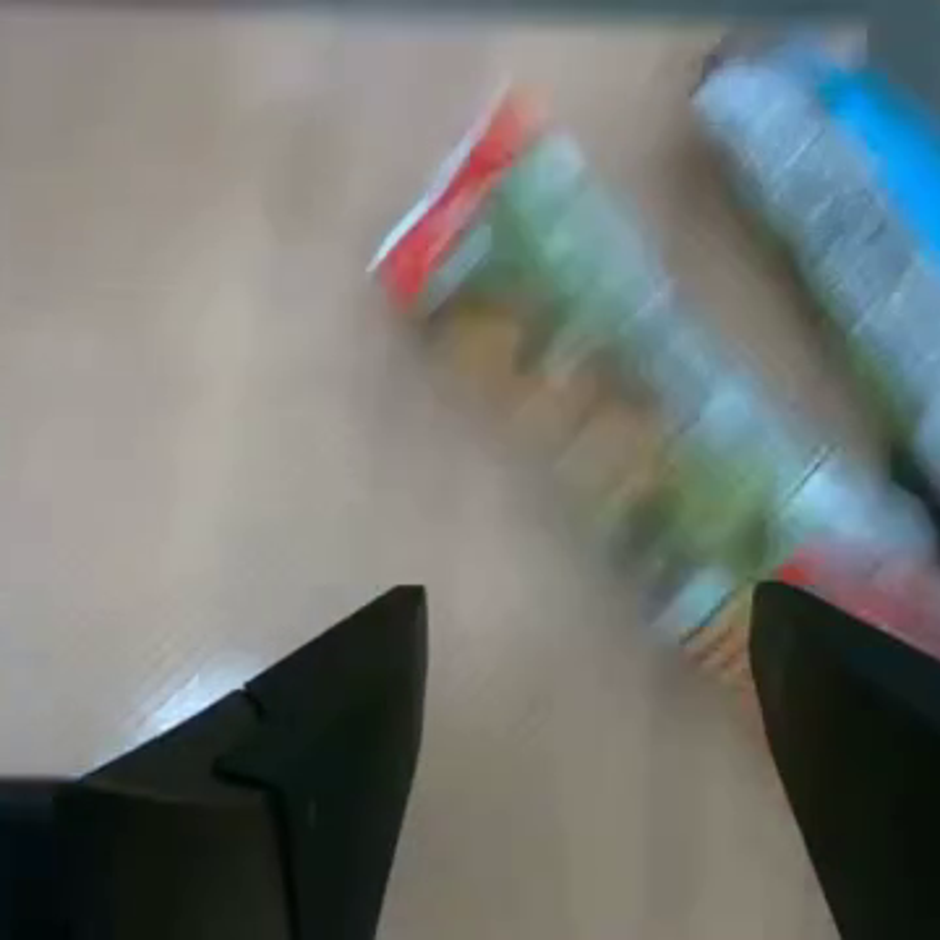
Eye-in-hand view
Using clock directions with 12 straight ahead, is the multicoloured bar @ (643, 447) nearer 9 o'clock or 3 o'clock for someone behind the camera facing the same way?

3 o'clock

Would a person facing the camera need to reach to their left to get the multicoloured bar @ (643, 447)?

yes

